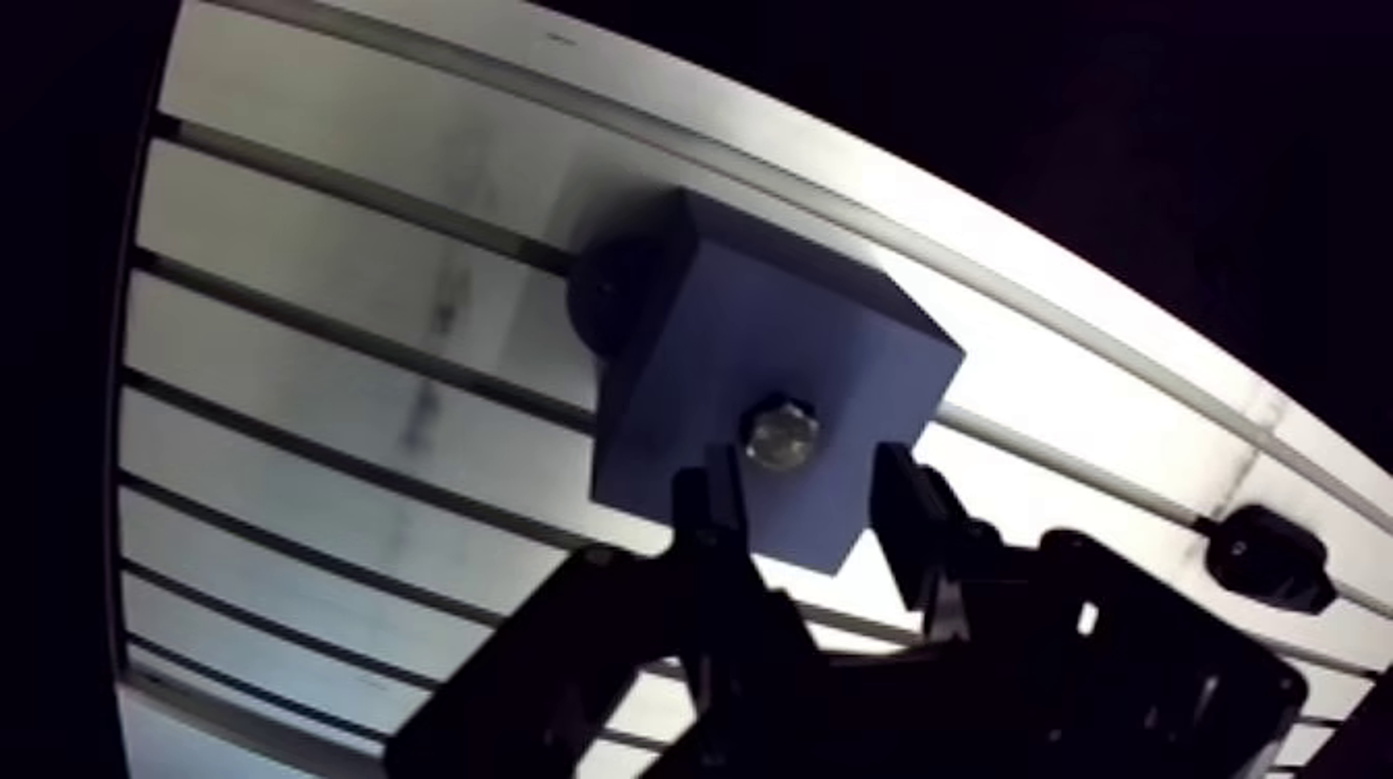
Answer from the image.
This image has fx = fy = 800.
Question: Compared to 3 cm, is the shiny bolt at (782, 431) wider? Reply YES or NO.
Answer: NO.

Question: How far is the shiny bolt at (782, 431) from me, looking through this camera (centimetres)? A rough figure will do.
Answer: 19 cm.

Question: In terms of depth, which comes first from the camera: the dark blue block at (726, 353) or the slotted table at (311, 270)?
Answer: The dark blue block.

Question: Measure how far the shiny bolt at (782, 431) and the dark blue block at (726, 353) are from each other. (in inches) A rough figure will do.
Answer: 1 in.

